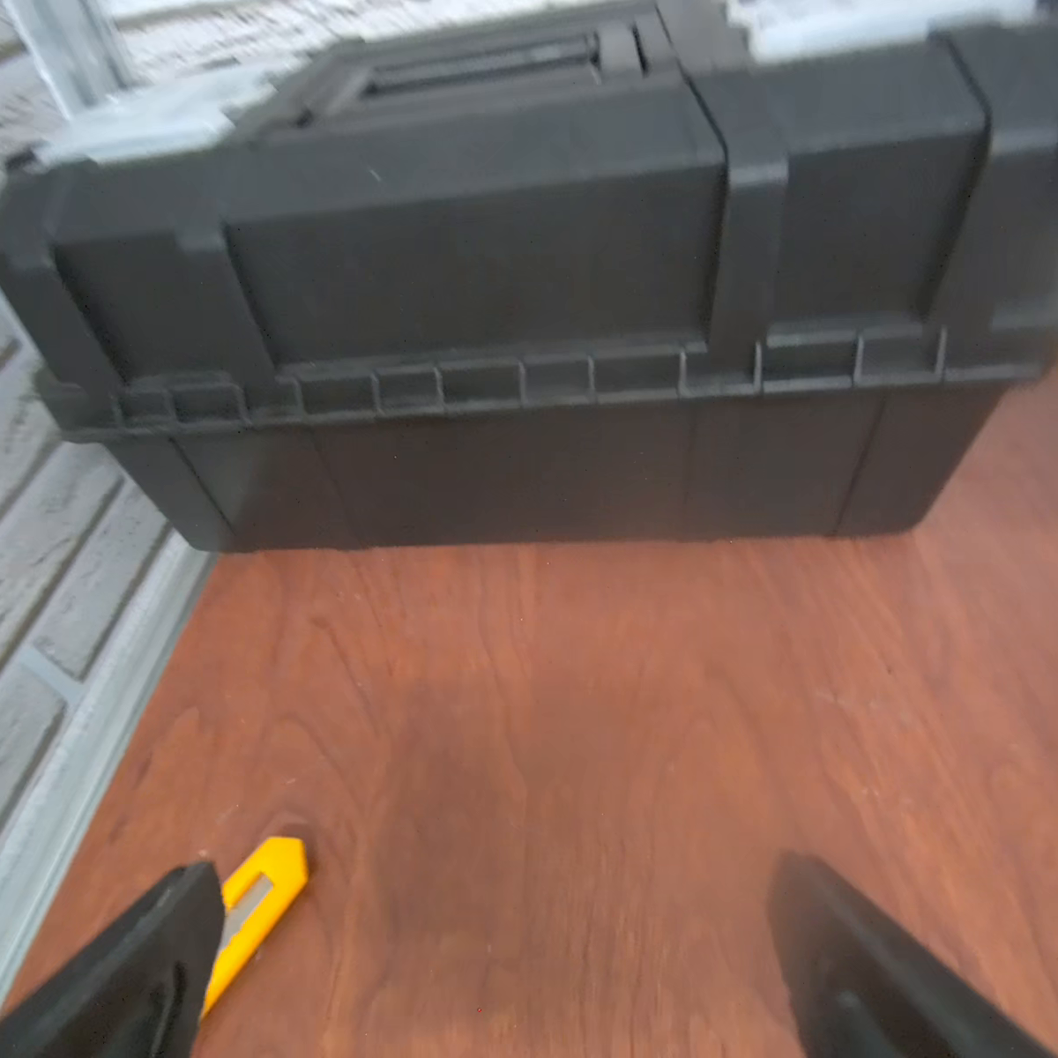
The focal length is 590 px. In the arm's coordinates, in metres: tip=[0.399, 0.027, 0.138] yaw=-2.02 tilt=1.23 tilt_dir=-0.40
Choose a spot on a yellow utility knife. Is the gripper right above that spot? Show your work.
Yellow utility knife: pixel (253, 906)
Going straight down, the gripper lands at: (564, 1020)
Gap right in the picture: about -0.114 m
Gap up in the picture: about 0.034 m
Picture right, in the arm's axes = (cos(yaw), sin(yaw)) = (cos(-2.02), sin(-2.02)) = (-0.434, -0.901)
Picture up, in the arm's axes = (-sin(yaw), cos(yaw)) = (0.901, -0.434)
Move = gap right * picture right + gap up * picture up = -0.114 * (-0.434, -0.901) + 0.034 * (0.901, -0.434) = (0.080, 0.088) m
Goal = tip + move = (0.399, 0.027) + (0.080, 0.088) = (0.479, 0.115) m
Distance to move = sqrt(0.080^2 + 0.088^2) = 0.119 m
Lined up (within 0.02 m)? 0.119 >= 0.02, so no
